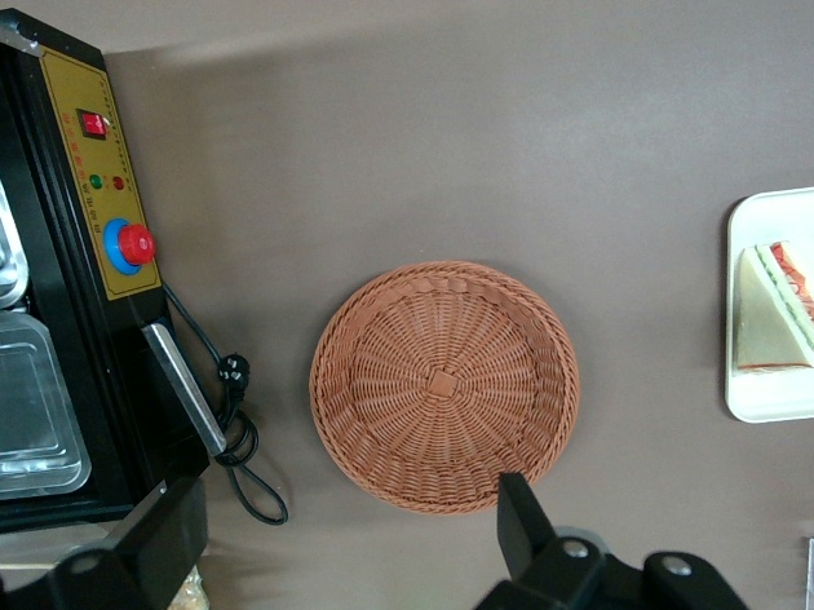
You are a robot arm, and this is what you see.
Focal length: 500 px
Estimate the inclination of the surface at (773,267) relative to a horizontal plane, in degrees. 55
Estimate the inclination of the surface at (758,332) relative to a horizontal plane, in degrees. 88
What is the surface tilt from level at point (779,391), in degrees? 2
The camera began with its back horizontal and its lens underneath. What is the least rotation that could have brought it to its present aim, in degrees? 12
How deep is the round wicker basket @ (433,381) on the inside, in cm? 5
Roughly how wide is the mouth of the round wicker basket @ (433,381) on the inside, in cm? 27
